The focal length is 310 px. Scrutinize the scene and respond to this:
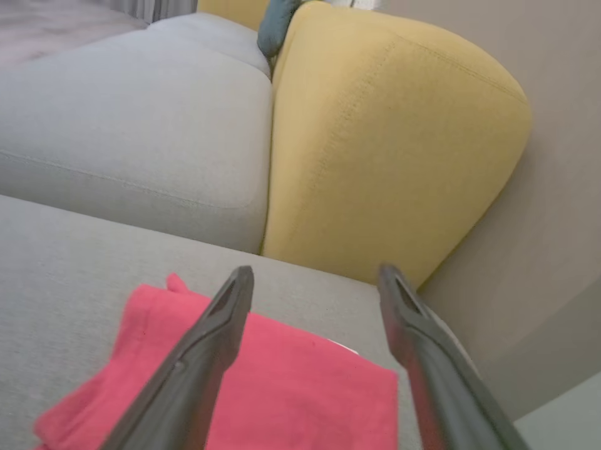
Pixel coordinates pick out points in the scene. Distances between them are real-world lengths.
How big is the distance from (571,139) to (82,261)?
1.995 ft

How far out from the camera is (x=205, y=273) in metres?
0.347

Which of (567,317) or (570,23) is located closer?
(567,317)

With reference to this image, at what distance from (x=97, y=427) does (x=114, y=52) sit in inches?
41.35

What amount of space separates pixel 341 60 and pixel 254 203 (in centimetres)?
27.4

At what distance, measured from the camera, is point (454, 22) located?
777mm

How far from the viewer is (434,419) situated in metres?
0.058

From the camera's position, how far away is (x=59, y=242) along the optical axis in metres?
0.316

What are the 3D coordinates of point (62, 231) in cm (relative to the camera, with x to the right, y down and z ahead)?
(-25.3, 0.7, 33.1)

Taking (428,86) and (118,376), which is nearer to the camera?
(118,376)

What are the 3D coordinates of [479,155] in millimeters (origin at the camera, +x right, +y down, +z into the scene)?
(237, -92, 406)

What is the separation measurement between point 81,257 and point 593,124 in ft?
2.033

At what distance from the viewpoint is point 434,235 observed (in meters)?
0.469

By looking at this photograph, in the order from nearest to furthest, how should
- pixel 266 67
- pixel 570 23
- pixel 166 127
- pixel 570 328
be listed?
pixel 570 328 → pixel 570 23 → pixel 166 127 → pixel 266 67

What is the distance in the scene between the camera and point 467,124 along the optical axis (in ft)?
1.272

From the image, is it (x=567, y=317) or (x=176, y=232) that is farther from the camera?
(x=176, y=232)

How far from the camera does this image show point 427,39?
1.274ft

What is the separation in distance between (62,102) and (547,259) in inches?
32.32

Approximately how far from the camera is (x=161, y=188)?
503 millimetres

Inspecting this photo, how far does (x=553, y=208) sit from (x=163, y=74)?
952 millimetres

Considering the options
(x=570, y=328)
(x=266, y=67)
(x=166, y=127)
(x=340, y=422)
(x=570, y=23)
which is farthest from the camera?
(x=266, y=67)

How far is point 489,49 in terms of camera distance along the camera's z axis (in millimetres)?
619

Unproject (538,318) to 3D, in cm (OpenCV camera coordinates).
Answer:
(31.3, 12.2, 38.1)
